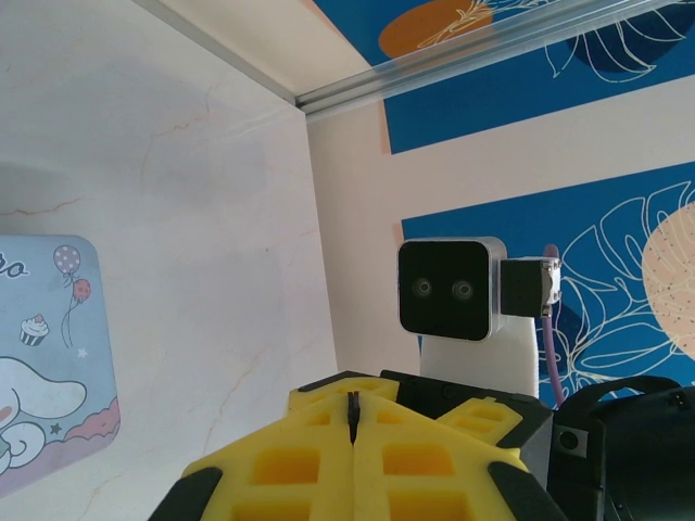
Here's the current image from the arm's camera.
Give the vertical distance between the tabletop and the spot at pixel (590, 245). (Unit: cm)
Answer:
39.0
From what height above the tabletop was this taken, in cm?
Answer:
32.5
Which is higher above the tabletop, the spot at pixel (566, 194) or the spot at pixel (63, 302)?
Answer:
spot at pixel (566, 194)
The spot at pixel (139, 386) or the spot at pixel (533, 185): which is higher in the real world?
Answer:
spot at pixel (533, 185)
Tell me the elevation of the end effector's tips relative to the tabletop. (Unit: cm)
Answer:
28.3
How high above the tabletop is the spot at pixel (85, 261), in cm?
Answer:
7.6
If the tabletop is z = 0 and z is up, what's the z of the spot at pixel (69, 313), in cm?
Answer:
7.5
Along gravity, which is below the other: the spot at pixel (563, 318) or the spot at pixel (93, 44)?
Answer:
spot at pixel (93, 44)
